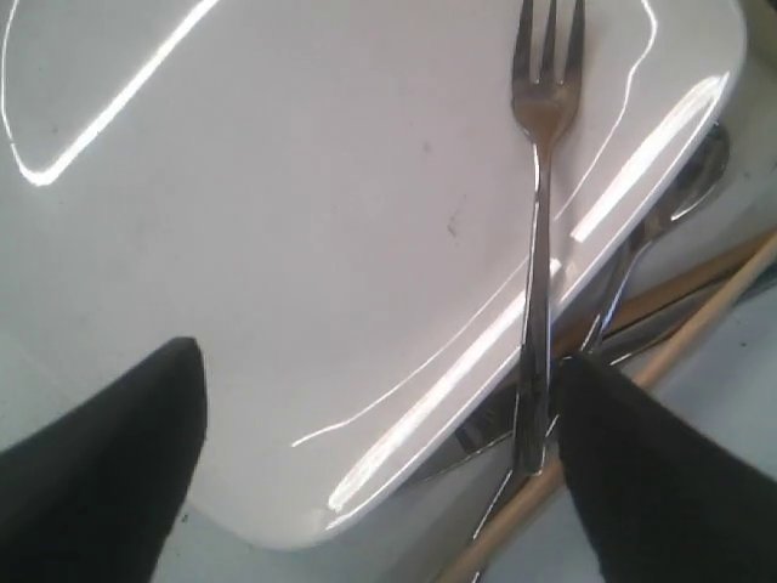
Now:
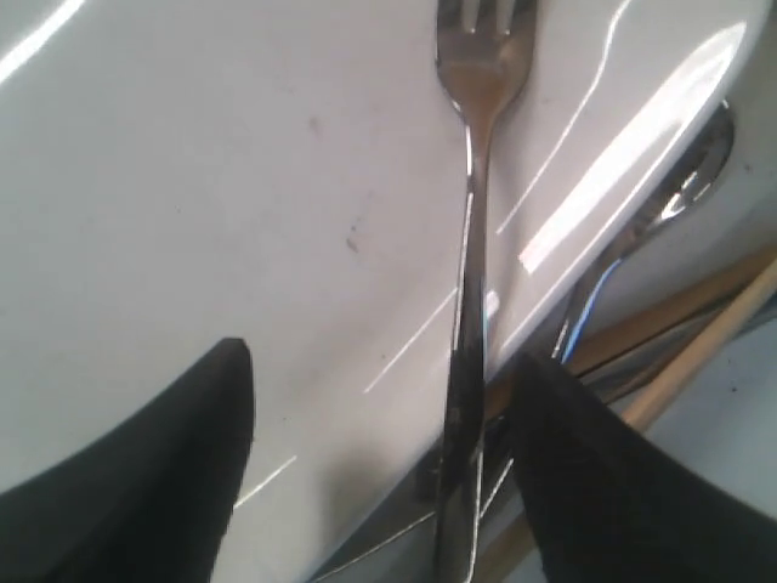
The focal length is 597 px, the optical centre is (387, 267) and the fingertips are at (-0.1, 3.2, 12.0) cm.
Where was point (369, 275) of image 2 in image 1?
[465, 251]
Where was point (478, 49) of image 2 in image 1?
[542, 93]
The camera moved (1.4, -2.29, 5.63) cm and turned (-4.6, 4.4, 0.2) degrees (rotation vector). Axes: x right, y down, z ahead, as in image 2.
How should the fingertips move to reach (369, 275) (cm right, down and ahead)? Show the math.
In image 1: (465, 251)
Lens distortion: small
With the camera's turn undone = (465, 251) rotated by (4.6, -4.4, -0.2) degrees = (419, 203)
Parallax in y = 203 − 275 = -72 px
Pixels from centre = 203 − 267 = -64 px
Depth = (focal length × move down − pixels from centre × move ahead) / parallax = (597 × (-2.29) − (-64) × 5.63) / (-72) = (-1367.13 − (-360.32)) / (-72) = -1006.81 / (-72) = 14.0 cm
Right of the camera = (x − centre x) × depth / focal length = (369 − 387) × 14.0 / 597 = -0.4 cm
Down from the camera = (y − centre y) × depth / focal length = (275 − 267) × 14.0 / 597 = 0.2 cm
From the fingertips = (right, down, depth) − fingertips = (-0.4, 0.2, 14.0) − (-0.1, 3.2, 12.0) = (-0.3, -3.0, 2.0) cm
Is that point where the fingertips would close? no
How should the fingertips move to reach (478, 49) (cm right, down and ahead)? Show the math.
In image 1: (542, 93)
Lens distortion: small, but the point shifts too little to triangulate reliably
Depth ≈ 13.8 cm
Right of the camera = (x − centre x) × depth / focal length = (478 − 387) × 13.8 / 597 = 2.1 cm
Down from the camera = (y − centre y) × depth / focal length = (49 − 267) × 13.8 / 597 = -5.0 cm
From the fingertips = (right, down, depth) − fingertips = (2.1, -5.0, 13.8) − (-0.1, 3.2, 12.0) = (2.2, -8.2, 1.8) cm
Is that point where the fingertips would close? no
